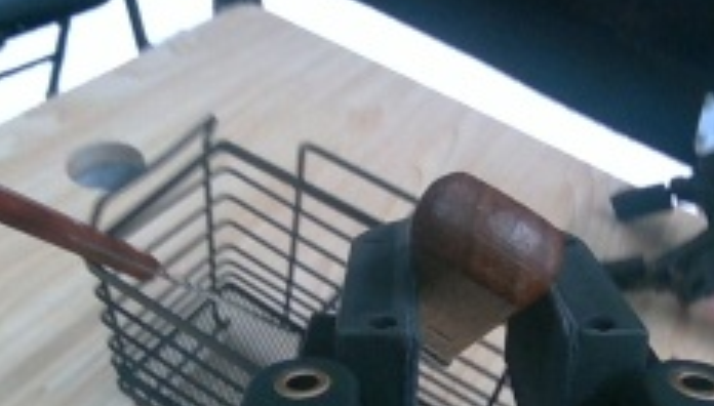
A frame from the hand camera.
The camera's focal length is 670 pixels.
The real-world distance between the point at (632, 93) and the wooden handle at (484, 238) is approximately 1.329 m.
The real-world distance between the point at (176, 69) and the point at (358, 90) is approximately 0.147 m.
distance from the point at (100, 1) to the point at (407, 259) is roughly 1.059 m
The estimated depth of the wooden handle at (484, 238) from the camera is 0.085 m.
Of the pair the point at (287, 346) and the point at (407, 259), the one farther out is the point at (287, 346).
